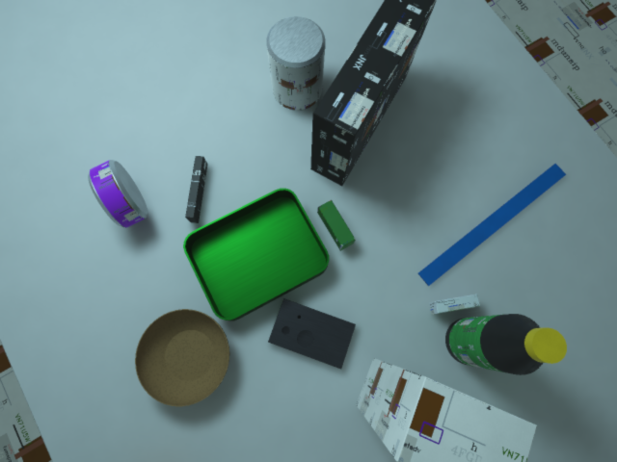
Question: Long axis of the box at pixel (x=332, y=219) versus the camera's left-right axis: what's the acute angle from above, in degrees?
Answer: 60

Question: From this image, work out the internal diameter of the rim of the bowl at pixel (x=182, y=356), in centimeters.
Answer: 10.9

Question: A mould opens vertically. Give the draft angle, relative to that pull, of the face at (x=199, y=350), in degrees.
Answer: 90

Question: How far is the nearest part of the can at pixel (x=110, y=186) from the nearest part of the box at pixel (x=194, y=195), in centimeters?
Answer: 4.9

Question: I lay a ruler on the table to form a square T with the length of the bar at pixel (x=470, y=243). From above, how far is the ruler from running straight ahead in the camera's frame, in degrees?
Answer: 37

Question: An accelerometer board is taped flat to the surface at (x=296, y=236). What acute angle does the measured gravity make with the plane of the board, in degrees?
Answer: 90

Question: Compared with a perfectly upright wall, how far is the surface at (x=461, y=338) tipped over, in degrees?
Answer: 0

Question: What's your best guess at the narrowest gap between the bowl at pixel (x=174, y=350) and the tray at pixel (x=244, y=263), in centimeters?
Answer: 0.5

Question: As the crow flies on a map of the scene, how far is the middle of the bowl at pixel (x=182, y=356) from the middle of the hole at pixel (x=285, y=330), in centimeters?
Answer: 12.6

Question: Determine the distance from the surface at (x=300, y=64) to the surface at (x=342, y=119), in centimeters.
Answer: 12.2

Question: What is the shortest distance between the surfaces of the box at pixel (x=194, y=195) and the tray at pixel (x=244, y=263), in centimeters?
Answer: 1.7

